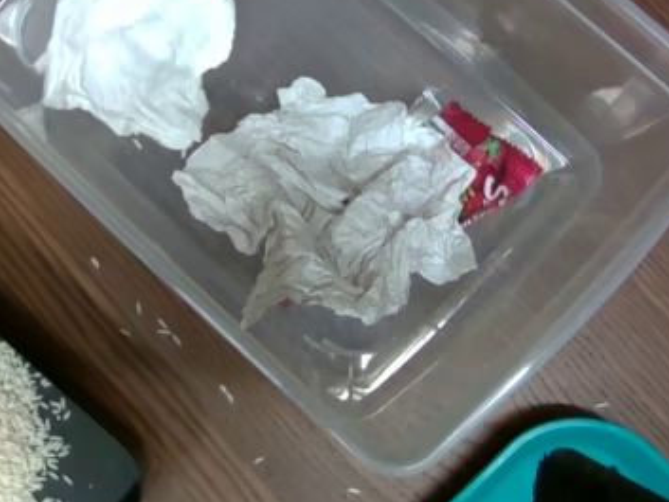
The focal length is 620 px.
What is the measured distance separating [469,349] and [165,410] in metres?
0.16

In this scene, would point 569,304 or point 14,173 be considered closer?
point 569,304

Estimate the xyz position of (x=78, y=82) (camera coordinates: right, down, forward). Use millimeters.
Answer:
(-128, -85, 293)

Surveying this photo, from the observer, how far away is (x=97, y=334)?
31.5 centimetres

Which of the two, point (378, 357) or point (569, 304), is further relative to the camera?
point (378, 357)

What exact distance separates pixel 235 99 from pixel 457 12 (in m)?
0.12

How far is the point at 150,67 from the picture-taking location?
30.0cm

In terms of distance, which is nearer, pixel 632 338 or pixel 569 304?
pixel 569 304

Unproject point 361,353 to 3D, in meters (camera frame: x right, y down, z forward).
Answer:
(0.012, 0.052, 0.319)

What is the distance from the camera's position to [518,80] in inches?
12.76

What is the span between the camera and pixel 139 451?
31.3 centimetres

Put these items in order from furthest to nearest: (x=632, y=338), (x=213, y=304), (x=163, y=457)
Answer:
(x=632, y=338) > (x=163, y=457) > (x=213, y=304)

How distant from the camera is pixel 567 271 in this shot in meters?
0.32

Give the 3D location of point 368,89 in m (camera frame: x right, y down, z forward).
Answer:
(0.017, -0.084, 0.328)

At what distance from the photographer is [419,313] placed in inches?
12.66

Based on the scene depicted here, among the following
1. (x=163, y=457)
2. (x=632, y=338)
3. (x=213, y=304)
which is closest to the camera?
(x=213, y=304)

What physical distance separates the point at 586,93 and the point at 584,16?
50 mm

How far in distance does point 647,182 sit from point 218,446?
0.23m

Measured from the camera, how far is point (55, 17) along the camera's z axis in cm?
29.4

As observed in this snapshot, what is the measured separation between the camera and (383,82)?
1.079 feet

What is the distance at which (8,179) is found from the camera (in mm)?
317

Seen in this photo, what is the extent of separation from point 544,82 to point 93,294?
0.829 ft

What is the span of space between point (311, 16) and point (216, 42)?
0.180ft
